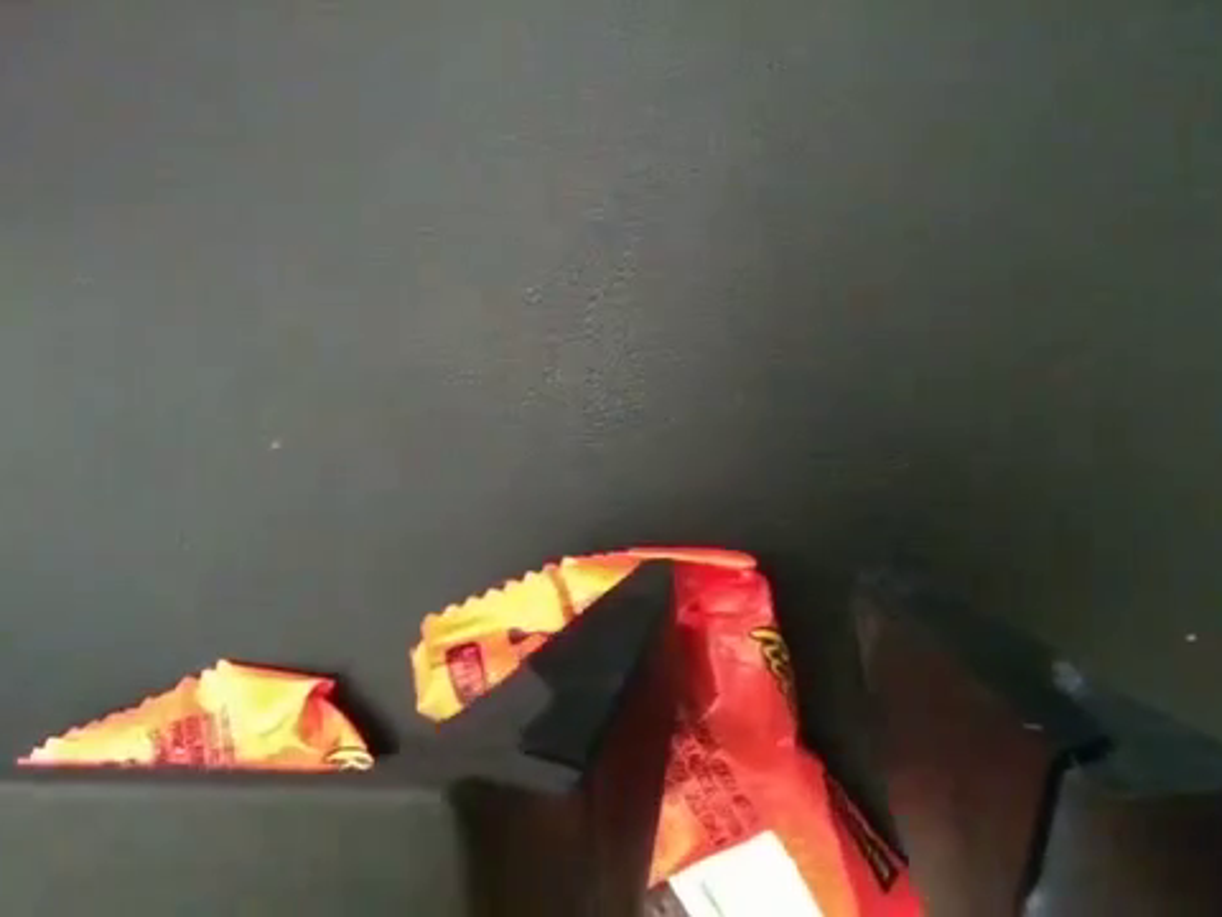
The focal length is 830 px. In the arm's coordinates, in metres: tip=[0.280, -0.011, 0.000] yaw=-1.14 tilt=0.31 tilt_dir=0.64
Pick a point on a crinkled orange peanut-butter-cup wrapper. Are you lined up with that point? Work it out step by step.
Crinkled orange peanut-butter-cup wrapper: at (484, 632)
Going straight down, the gripper lands at: (768, 610)
Gap right in the picture ≈ -0.038 m
Gap up in the picture ≈ -0.003 m
Picture right, in the arm's axes = (cos(yaw), sin(yaw)) = (cos(-1.14), sin(-1.14)) = (0.418, -0.909)
Picture up, in the arm's axes = (-sin(yaw), cos(yaw)) = (0.909, 0.418)
Move = gap right × picture right + gap up × picture up = -0.038 × (0.418, -0.909) + (-0.003) × (0.909, 0.418) = (-0.019, 0.033) m
Goal = tip + move = (0.280, -0.011) + (-0.019, 0.033) = (0.261, 0.022) m
Distance to move = √((-0.019)² + 0.033²) = 0.038 m
Lined up (within 0.02 m)? 0.038 ≥ 0.02, so no
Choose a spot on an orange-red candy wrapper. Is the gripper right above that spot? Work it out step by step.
Orange-red candy wrapper: at (245, 717)
Going straight down, the gripper lands at: (768, 610)
Gap right in the picture ≈ -0.075 m
Gap up in the picture ≈ -0.017 m
Picture right, in the arm's axes = (cos(yaw), sin(yaw)) = (cos(-1.14), sin(-1.14)) = (0.418, -0.909)
Picture up, in the arm's axes = (-sin(yaw), cos(yaw)) = (0.909, 0.418)
Move = gap right × picture right + gap up × picture up = -0.075 × (0.418, -0.909) + (-0.017) × (0.909, 0.418) = (-0.047, 0.061) m
Goal = tip + move = (0.280, -0.011) + (-0.047, 0.061) = (0.233, 0.050) m
Distance to move = √((-0.047)² + 0.061²) = 0.077 m
Lined up (within 0.02 m)? 0.077 ≥ 0.02, so no
